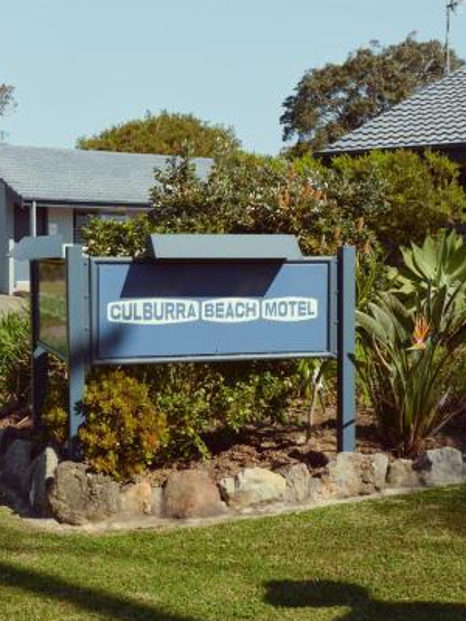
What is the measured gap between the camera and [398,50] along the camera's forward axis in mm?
57841

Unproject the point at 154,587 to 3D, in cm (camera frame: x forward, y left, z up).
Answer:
(546, 39, -137)

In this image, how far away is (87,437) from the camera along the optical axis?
22.2 feet

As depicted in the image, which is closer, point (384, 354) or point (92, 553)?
point (92, 553)

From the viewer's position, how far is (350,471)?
7.21m

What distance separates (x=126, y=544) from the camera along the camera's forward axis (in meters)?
6.19

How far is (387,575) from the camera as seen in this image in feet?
18.4

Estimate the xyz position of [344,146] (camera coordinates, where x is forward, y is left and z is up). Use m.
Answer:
(20.05, -2.05, 3.03)

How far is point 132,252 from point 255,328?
74.2 inches

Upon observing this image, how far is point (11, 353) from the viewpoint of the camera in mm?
10020

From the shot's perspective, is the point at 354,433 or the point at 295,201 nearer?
the point at 354,433

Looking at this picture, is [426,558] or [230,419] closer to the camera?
[426,558]

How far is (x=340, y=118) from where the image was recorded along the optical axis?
193ft

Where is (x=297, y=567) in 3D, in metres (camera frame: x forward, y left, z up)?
(5.76, -0.34, -1.35)

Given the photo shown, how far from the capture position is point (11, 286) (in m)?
31.5

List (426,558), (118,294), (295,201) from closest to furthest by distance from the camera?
(426,558), (118,294), (295,201)

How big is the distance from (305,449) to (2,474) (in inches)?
85.7

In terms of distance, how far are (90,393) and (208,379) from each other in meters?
1.02

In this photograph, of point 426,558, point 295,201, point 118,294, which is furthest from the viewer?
point 295,201

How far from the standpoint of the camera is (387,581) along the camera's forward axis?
550cm

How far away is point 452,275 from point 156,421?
3.43 meters

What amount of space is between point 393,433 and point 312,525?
64.2 inches

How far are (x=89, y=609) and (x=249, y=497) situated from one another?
186cm
